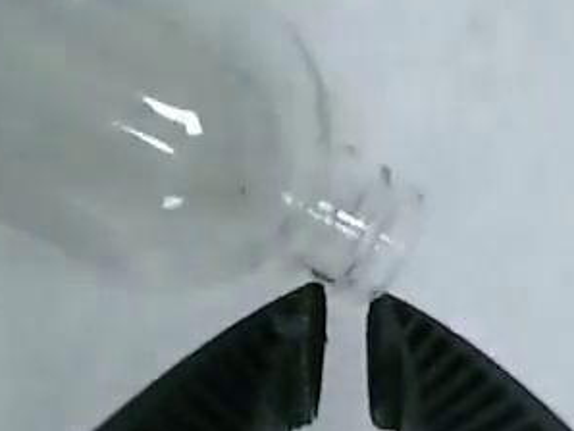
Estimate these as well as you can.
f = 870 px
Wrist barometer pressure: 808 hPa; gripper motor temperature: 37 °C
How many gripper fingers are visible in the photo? There are two gripper fingers visible.
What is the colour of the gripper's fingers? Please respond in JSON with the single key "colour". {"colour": "black"}
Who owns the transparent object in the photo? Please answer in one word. Unknown
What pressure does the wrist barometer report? The wrist barometer reports a pressure of 808 hPa.
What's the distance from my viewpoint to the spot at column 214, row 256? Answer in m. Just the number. 0.158
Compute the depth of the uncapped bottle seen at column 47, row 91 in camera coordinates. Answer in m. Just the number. 0.147
